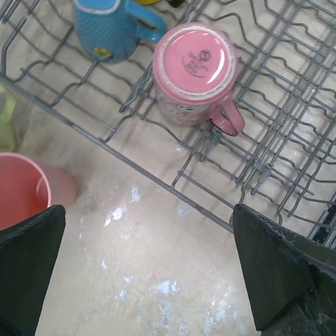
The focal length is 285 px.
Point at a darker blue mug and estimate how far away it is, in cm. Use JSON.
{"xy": [105, 25], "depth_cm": 31.2}
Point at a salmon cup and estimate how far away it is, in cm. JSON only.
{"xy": [4, 192], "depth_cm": 32.5}
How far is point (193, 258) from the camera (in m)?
0.394
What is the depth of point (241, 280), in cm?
39.2
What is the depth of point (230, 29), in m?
0.406
